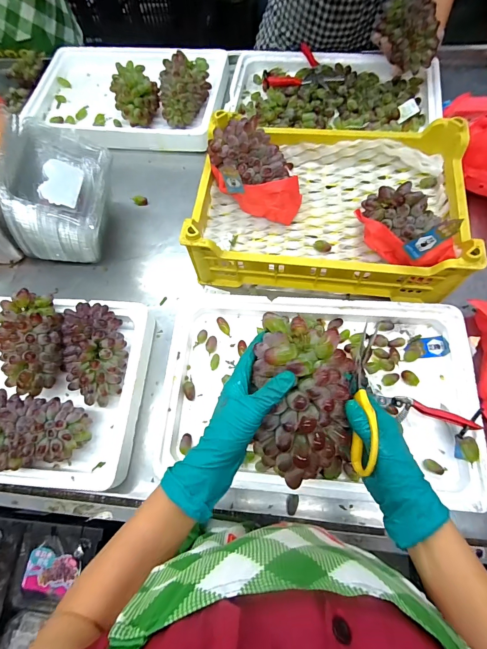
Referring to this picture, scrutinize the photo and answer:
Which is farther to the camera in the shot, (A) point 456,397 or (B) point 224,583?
(A) point 456,397

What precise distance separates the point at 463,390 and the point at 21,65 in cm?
137.3

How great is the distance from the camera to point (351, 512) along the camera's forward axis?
0.481m

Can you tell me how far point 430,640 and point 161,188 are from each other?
80.9 cm

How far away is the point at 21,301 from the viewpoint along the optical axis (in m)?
0.549

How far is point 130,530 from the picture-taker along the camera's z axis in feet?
0.965

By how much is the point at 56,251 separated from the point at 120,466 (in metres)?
0.422

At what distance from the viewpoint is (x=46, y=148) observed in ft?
1.956

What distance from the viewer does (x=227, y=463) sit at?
0.949 ft

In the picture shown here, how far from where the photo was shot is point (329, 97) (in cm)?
77.9

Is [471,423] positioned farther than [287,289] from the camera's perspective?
No

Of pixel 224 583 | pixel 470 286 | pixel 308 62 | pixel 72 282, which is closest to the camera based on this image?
pixel 224 583

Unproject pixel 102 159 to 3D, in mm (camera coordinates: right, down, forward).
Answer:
(-271, -317, 623)

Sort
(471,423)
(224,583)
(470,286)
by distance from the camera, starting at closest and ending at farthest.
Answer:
(224,583) → (471,423) → (470,286)

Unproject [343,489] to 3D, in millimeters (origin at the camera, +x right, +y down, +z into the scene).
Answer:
(137, 226, 443)

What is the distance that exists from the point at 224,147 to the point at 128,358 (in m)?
0.409

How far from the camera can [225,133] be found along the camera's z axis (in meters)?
0.590

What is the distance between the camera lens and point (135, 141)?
0.797m

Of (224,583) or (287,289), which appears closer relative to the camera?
(224,583)

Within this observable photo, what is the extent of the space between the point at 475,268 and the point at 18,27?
1334 millimetres

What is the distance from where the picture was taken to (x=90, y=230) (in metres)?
0.602

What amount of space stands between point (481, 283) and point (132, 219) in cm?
73.0

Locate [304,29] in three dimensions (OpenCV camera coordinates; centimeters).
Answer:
(15.4, -74.8, 82.2)
